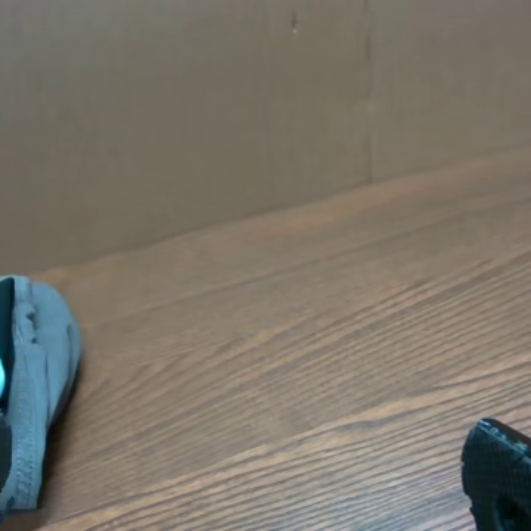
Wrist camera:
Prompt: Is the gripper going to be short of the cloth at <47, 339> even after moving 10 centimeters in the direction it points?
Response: Yes.

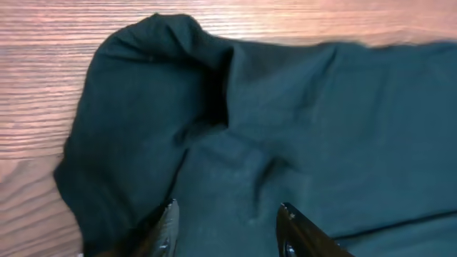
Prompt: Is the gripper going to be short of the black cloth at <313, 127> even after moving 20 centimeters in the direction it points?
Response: No.

